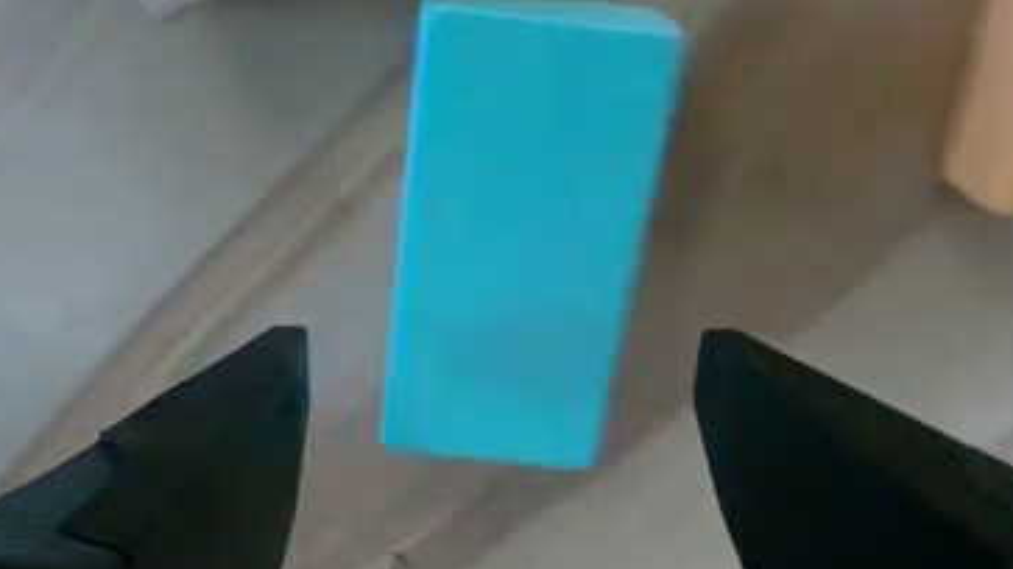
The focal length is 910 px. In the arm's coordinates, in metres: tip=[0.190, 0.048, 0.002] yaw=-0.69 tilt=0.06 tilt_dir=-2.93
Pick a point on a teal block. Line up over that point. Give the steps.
Teal block: at (531, 230)
Spot straight below the gripper: (520, 375)
Offset right in the picture ≈ 0.000 m
Offset up in the picture ≈ 0.021 m
Picture right, in the arm's axes = (cos(yaw), sin(yaw)) = (cos(-0.69), sin(-0.69)) = (0.771, -0.637)
Picture up, in the arm's axes = (-sin(yaw), cos(yaw)) = (0.637, 0.771)
Move = offset right × picture right + offset up × picture up = 0.000 × (0.771, -0.637) + 0.021 × (0.637, 0.771) = (0.013, 0.016) m
Target = tip + move = (0.190, 0.048) + (0.013, 0.016) = (0.203, 0.064) m
Distance to move = √(0.013² + 0.016²) = 0.021 m
Lined up to begin with (within 0.02 m)? 0.021 ≥ 0.02, so no
